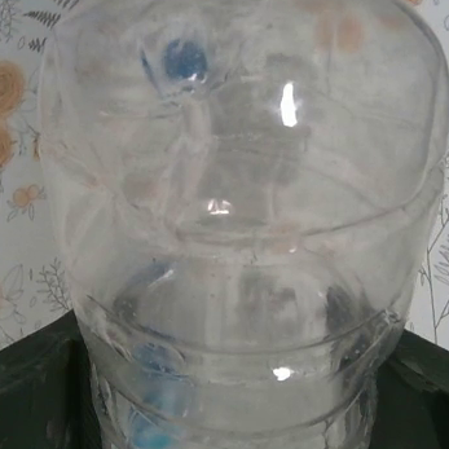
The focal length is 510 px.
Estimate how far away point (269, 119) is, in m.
0.324
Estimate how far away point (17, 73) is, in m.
0.353
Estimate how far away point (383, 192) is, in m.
0.312
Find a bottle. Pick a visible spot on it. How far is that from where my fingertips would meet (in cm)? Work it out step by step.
Where the fingertips would meet: pixel (229, 294), depth ≈ 14.9 cm
Bottle: pixel (246, 109), depth ≈ 32.7 cm
Ahead = object depth − fingertip depth = 32.7 − 14.9 = 17.8 cm
Right of the fingertips ≈ 1.2 cm
Down from the fingertips ≈ -9.7 cm
Total distance = √(ahead² + right² + down²) = √(17.8² + 1.2² + (-9.7)²) = 20.3 cm
